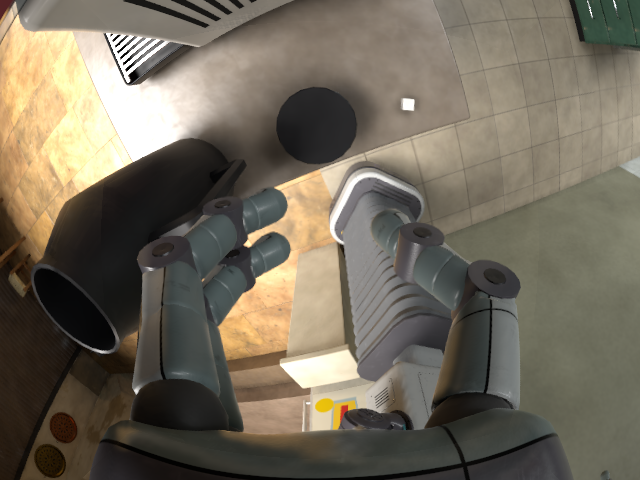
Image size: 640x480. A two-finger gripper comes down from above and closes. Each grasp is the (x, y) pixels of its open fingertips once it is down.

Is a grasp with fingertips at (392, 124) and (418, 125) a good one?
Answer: No

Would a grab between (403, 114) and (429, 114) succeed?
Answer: No

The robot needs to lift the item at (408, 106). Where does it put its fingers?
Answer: [[392, 103], [420, 105]]

